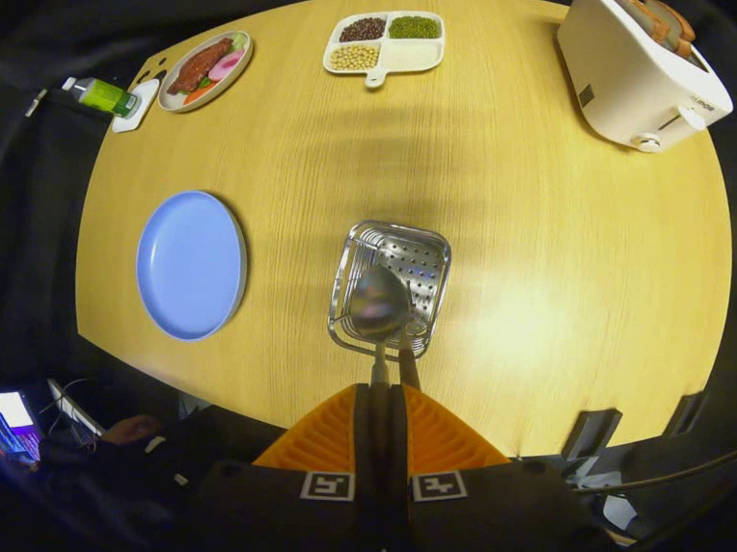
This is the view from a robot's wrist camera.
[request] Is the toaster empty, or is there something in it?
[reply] There is something brown that looks like bread in the toaster.
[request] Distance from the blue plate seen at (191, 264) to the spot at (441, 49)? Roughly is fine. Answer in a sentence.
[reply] The estimated distance from the blue plate seen at (191, 264) to the spot at (441, 49) is 453 mm.
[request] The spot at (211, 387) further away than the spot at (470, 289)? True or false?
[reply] True.
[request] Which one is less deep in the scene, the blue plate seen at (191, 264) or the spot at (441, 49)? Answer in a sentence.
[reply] Of the blue plate seen at (191, 264) and the spot at (441, 49), the shallower in depth is the spot at (441, 49).
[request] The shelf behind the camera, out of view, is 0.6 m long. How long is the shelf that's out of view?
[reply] 0.6 m
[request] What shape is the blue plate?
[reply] Round
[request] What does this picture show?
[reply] A gripper with orange fingers is over a wooden table that holds a metal basket with utensils, a blue plate, a plate of food, a divided tray and a white toaster.
